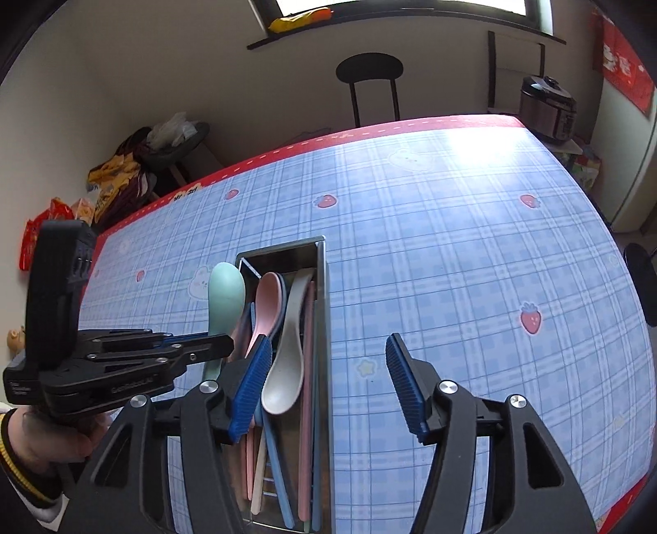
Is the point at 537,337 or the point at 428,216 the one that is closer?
the point at 537,337

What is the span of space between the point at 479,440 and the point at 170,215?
582 mm

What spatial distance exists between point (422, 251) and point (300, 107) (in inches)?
40.10

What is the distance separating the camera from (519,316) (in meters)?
0.179

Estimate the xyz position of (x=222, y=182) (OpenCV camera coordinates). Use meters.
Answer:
(-0.197, -0.171, 0.426)

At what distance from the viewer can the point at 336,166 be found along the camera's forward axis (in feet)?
1.148

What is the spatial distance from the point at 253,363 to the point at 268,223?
0.256 metres

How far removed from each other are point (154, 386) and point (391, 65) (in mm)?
1001

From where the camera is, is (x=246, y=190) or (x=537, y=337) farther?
(x=246, y=190)

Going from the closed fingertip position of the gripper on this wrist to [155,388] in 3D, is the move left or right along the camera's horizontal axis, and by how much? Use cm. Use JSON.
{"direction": "left", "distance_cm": 8.9}

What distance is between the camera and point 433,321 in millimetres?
205

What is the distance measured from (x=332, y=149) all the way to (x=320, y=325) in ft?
1.004

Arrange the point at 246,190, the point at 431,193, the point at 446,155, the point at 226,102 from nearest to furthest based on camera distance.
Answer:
1. the point at 431,193
2. the point at 446,155
3. the point at 246,190
4. the point at 226,102

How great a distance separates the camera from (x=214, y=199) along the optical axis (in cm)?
40.2

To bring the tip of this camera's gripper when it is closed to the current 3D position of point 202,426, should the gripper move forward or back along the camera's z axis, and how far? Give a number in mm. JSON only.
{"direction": "back", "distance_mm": 73}

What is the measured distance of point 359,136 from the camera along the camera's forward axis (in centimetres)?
38.2

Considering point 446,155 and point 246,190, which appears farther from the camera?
point 246,190

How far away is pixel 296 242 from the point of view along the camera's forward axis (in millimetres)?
239

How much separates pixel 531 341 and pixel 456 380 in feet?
0.267

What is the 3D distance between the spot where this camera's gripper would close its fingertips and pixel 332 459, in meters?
0.099

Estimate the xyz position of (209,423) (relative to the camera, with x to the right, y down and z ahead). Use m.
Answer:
(-0.035, 0.044, 0.059)

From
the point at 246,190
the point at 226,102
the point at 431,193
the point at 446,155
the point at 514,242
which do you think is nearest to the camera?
the point at 514,242

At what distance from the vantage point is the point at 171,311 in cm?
29.8

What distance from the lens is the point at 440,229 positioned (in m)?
0.249

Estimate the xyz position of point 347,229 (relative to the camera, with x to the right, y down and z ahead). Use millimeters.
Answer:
(23, -50, 283)

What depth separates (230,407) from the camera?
0.070m

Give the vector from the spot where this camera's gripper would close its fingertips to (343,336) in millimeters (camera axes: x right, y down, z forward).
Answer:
(14, 20, 92)
